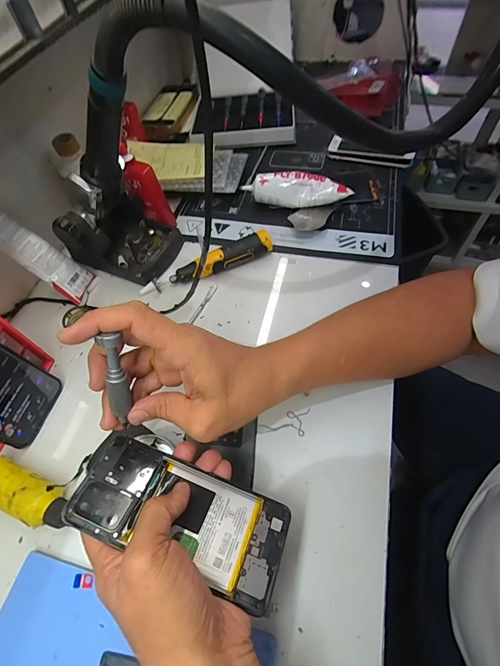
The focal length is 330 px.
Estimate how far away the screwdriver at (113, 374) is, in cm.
24.4
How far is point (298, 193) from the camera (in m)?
0.483
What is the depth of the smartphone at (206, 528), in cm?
25.2
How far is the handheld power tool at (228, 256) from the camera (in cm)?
45.3
